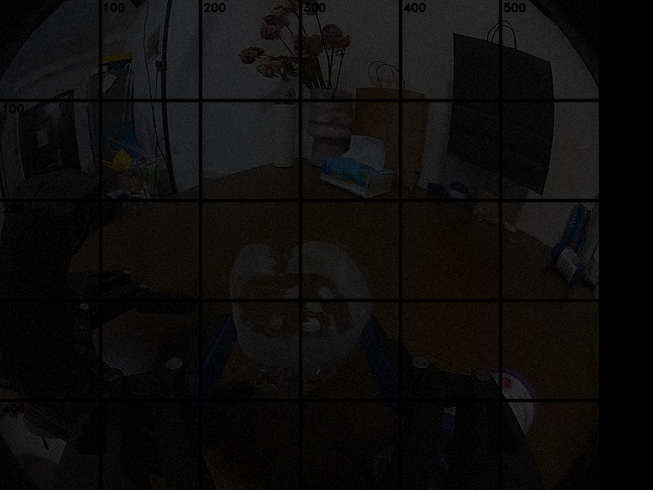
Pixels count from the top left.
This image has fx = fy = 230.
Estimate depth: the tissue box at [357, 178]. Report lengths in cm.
43.4

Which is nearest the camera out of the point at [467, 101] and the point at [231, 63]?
point at [467, 101]

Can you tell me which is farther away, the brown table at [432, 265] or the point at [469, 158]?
point at [469, 158]

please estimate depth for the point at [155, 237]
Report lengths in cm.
30.9

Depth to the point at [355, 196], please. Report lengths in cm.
45.4

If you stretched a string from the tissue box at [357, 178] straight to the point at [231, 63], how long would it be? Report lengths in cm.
90.8

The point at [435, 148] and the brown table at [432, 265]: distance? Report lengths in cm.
43.3

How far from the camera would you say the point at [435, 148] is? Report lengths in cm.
50.5

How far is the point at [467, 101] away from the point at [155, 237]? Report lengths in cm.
65.8

